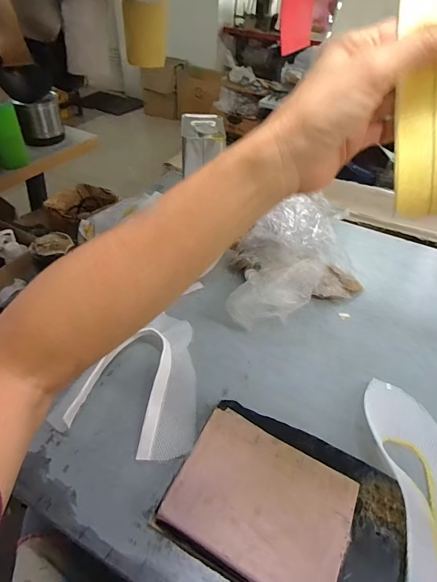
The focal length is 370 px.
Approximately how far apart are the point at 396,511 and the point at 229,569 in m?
0.22

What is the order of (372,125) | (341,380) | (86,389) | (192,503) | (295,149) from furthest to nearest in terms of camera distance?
(341,380)
(86,389)
(192,503)
(372,125)
(295,149)

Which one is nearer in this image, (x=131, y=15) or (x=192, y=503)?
(x=131, y=15)

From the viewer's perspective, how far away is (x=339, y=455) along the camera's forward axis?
20.54 inches

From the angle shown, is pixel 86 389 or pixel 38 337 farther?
pixel 86 389

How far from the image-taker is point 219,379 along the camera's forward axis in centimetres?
65.3

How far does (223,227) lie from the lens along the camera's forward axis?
0.800 ft

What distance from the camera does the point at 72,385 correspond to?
620mm

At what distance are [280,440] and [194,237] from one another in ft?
1.31

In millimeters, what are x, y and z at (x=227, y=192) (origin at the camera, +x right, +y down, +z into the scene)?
(6, -62, 233)

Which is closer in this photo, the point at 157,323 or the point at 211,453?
the point at 211,453

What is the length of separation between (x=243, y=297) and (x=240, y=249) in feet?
0.73

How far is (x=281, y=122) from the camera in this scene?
0.22 metres

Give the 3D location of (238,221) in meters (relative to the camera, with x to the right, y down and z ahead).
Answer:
(0.013, -0.046, 0.245)

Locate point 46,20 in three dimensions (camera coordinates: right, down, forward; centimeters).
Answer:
(-21.3, -33.6, 45.8)

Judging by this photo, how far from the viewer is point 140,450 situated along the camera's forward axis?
0.56 meters

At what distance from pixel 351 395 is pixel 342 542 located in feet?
0.80

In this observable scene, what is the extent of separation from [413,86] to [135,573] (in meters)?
0.57

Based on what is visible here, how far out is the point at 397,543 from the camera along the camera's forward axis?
1.468 feet

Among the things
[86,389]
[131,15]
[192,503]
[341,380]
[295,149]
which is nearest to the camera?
[295,149]

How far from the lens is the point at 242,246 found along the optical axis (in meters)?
0.86

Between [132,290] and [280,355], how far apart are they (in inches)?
19.91

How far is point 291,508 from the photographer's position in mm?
472
